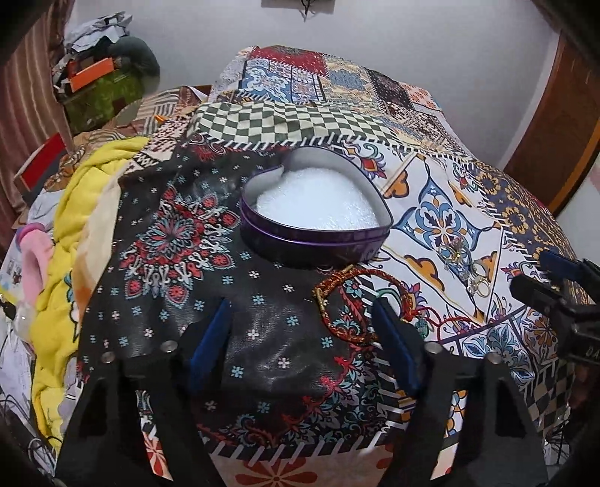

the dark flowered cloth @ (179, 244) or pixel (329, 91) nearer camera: The dark flowered cloth @ (179, 244)
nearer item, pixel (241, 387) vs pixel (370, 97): Pixel (241, 387)
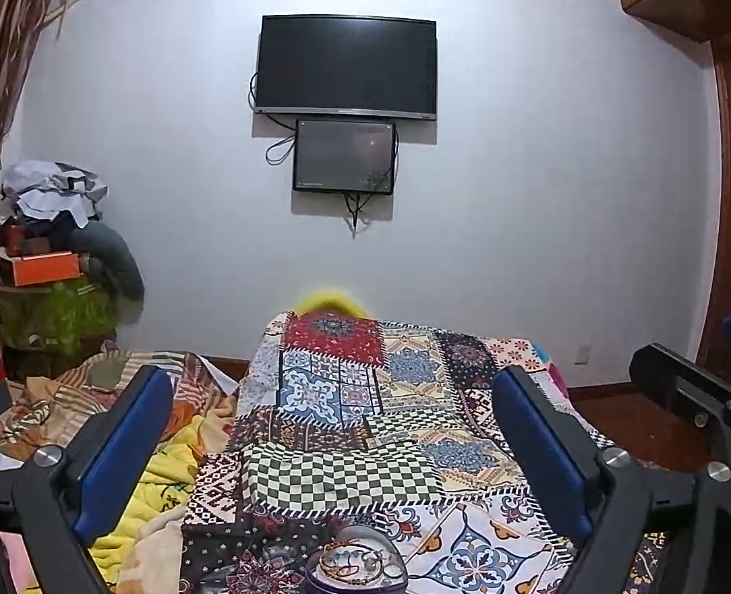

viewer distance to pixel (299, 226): 168 cm
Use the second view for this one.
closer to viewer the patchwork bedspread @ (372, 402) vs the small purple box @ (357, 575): The small purple box
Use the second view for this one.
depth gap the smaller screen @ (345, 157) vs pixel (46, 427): 86 cm
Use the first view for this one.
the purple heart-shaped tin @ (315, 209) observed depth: 15 cm
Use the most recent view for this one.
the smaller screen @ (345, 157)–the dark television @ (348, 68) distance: 37 cm
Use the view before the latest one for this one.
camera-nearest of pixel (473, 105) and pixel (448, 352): Pixel (448, 352)
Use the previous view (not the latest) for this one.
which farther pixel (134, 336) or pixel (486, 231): Pixel (486, 231)
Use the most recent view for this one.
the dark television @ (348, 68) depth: 147 cm
